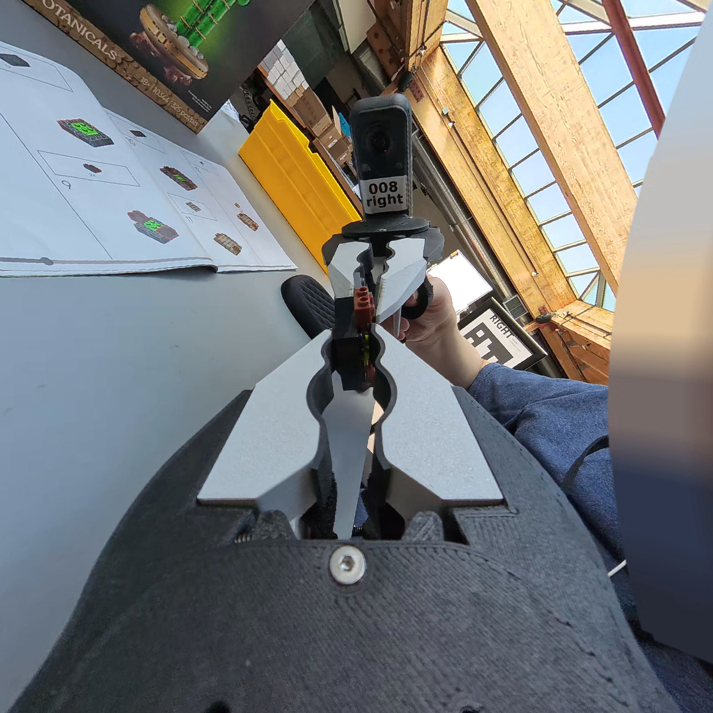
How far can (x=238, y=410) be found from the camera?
8.7cm

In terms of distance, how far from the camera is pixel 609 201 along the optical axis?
375.2 centimetres

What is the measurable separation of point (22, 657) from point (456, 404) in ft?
0.487

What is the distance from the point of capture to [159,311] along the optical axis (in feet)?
0.659

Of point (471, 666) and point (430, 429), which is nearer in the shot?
point (471, 666)

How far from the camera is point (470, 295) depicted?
13.033 feet

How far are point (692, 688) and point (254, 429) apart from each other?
0.252 meters

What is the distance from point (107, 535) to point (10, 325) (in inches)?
3.92

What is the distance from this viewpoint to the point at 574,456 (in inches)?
11.37

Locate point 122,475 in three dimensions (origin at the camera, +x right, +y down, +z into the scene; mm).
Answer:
(-105, 53, 134)

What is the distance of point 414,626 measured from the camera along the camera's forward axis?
43mm

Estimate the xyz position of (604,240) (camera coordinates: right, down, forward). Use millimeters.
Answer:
(3241, -1510, 3906)

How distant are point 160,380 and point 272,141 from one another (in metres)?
0.521

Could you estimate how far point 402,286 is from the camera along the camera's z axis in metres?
0.169

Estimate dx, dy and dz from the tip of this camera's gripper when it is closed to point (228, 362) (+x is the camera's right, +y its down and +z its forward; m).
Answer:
(-0.097, 0.019, 0.076)

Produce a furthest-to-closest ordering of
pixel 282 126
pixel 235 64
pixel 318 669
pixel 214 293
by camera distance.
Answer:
1. pixel 282 126
2. pixel 235 64
3. pixel 214 293
4. pixel 318 669

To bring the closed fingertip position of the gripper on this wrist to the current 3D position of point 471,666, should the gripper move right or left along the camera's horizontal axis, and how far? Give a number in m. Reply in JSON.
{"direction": "right", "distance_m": 0.016}

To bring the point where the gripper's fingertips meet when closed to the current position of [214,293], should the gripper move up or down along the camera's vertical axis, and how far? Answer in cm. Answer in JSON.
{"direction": "up", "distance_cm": 4.1}

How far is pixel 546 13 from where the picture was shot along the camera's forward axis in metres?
3.194

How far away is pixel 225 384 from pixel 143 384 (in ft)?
0.181

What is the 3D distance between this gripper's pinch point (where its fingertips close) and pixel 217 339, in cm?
13.4

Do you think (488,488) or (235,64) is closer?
(488,488)

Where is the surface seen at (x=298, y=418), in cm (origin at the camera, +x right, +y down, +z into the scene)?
(-1.6, 1.7, 8.4)

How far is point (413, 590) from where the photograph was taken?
1.85 inches

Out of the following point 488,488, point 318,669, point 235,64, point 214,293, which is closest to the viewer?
point 318,669

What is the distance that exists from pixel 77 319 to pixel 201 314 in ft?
0.272
